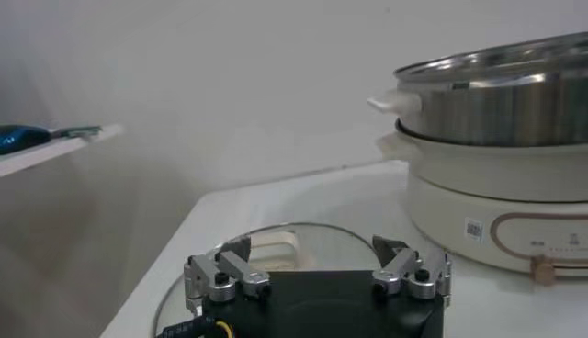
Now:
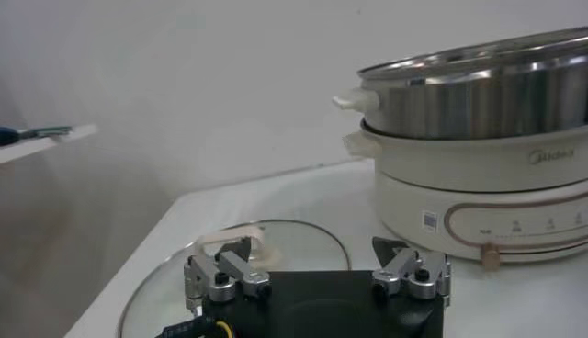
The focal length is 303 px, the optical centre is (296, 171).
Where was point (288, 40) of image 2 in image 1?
[314, 39]
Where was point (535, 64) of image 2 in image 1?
out of view
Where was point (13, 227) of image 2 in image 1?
[40, 223]
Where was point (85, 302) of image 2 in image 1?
[108, 298]
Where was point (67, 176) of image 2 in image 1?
[92, 175]
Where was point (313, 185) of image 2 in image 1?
[339, 186]
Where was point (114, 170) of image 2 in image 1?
[138, 169]
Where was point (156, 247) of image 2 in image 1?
[183, 248]
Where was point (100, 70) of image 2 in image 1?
[126, 69]
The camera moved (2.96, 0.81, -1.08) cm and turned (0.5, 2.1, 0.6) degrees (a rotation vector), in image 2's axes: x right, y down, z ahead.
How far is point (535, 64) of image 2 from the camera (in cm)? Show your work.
In image 1: out of view, so can't triangulate
Depth ~ 24.7 cm
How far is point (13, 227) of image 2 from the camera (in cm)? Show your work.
In image 1: (40, 223)
Lens distortion: small
Corrected for the turn = (40, 223) rotated by (-0.5, -2.1, -0.6) degrees = (21, 230)
Disparity in x = 21 - 13 = 8 px, too small to triangulate
Depth ~ 78.4 cm
